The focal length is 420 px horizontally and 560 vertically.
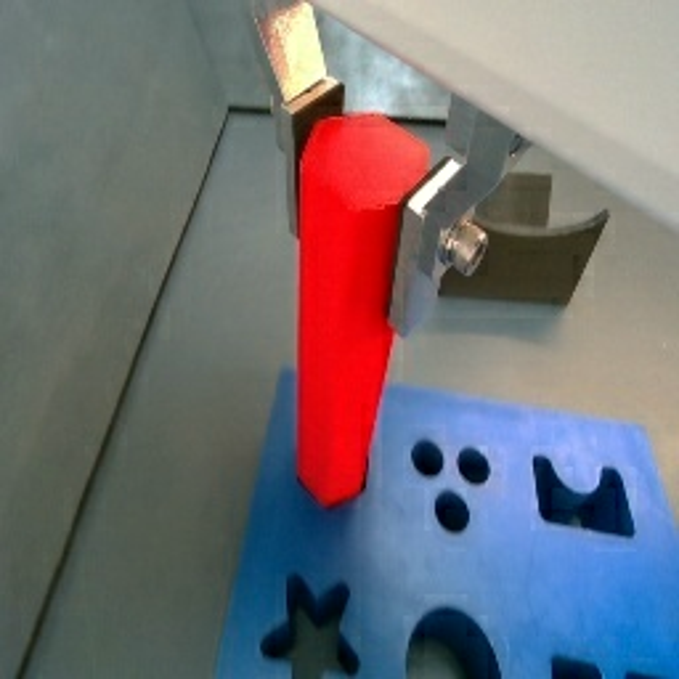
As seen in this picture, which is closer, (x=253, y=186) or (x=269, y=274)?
(x=269, y=274)

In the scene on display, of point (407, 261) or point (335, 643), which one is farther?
point (335, 643)

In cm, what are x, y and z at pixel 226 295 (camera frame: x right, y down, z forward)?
(-9.4, -3.2, 37.4)

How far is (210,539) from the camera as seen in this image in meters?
0.264

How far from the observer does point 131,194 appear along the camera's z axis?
1.201 ft

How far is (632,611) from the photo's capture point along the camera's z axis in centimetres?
20.1

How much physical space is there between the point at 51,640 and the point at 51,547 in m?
0.040

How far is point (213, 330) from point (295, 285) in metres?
0.080

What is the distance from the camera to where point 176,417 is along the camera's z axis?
0.309 meters

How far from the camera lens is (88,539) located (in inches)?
10.39

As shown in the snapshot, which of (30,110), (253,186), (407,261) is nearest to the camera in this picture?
(407,261)

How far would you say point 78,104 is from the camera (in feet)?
1.080

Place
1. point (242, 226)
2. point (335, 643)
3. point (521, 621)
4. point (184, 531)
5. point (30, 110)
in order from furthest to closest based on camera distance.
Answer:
point (242, 226)
point (30, 110)
point (184, 531)
point (335, 643)
point (521, 621)

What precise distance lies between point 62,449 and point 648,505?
1.165 ft

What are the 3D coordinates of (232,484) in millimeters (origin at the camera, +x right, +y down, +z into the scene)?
(-68, 73, 283)

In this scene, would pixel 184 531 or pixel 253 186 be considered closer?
pixel 184 531

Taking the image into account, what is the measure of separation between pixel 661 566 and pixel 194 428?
0.947ft

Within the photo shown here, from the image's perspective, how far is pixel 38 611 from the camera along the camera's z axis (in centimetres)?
24.1

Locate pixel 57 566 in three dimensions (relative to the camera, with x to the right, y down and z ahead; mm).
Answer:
(-170, 104, 254)

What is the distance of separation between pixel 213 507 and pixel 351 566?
110 mm

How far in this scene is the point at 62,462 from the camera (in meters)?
0.268

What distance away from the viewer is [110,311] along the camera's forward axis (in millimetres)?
324

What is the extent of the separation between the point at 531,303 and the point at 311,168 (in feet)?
1.020
